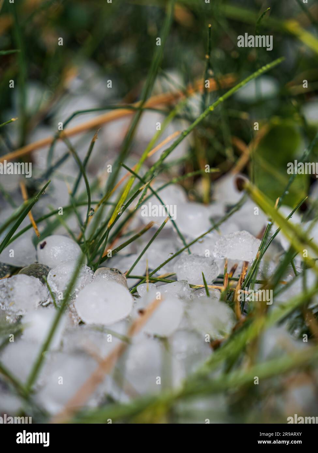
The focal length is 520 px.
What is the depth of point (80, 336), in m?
0.102
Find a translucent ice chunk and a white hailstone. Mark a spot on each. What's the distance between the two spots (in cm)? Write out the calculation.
Translucent ice chunk: at (103, 303), depth ≈ 10.3 cm
White hailstone: at (94, 339), depth ≈ 10.1 cm
Offset across the image ≈ 0.7 cm
Depth offset = 10.3 − 10.1 = 0.2 cm
Total distance = √(offset across the image² + depth offset²) = √(0.7² + 0.2²) = 0.7 cm
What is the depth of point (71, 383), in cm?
9.5
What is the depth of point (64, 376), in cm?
9.5
